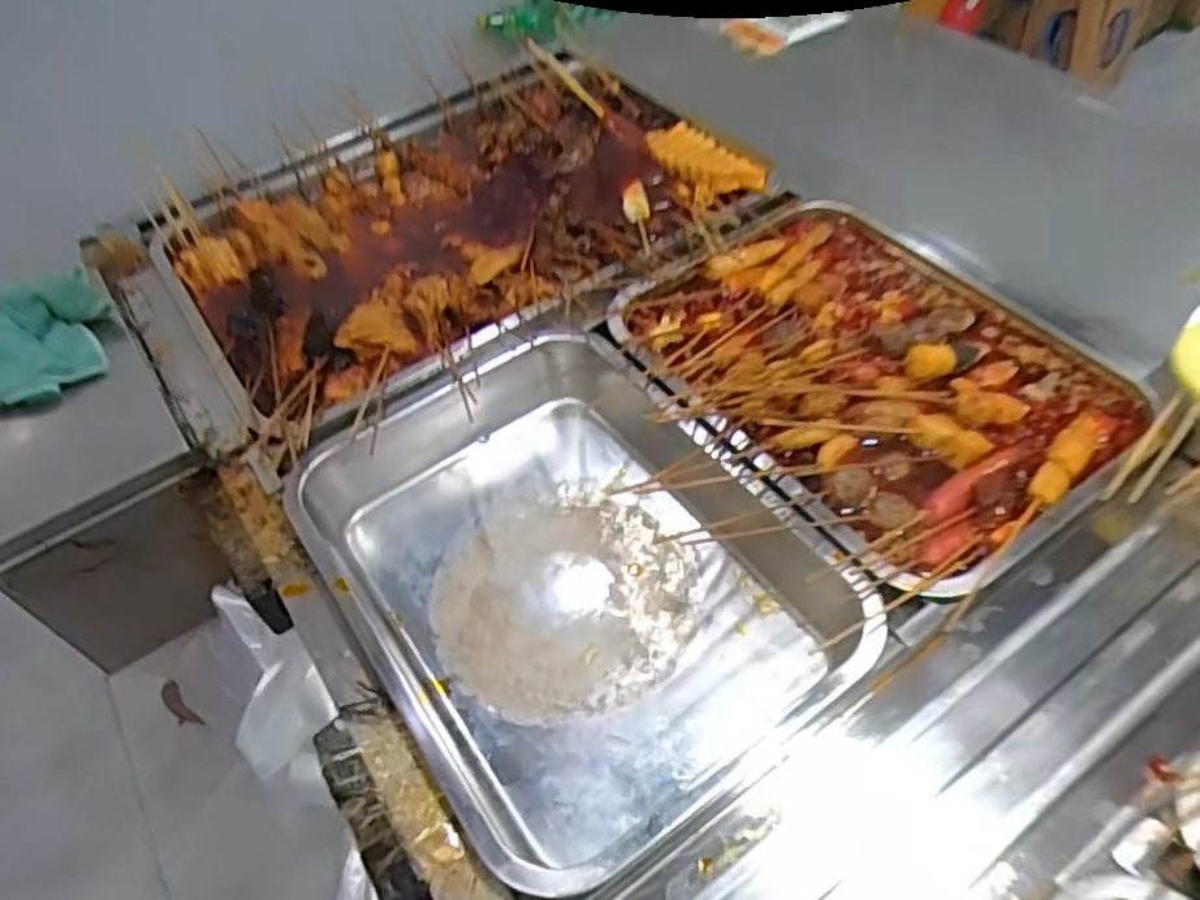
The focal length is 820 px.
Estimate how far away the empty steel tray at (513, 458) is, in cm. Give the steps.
Opposite edges: (409, 397), (731, 794)
Physical size ≈ 38.0 cm
Size in pixels = √((731 − 409)² + (794 − 397)²) = 511 px
Depth = focal length × physical size ÷ size in pixels = 820 × 38.0 ÷ 511 = 61.0 cm
